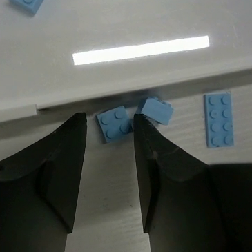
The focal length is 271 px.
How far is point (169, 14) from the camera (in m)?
0.16
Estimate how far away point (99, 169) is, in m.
0.15
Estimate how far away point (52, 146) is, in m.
0.10
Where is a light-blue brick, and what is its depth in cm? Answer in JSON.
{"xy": [114, 124], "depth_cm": 14.7}
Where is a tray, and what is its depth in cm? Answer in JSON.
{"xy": [108, 10], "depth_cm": 15.5}
